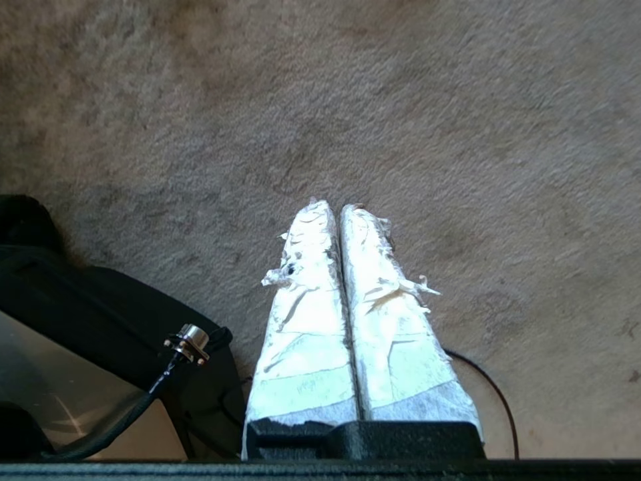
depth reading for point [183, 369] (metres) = 0.340
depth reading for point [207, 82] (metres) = 0.458
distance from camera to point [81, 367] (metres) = 0.296
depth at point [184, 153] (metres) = 0.484
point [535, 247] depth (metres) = 0.547
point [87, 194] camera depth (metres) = 0.496
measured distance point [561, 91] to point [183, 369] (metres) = 0.480
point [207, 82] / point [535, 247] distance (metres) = 0.438
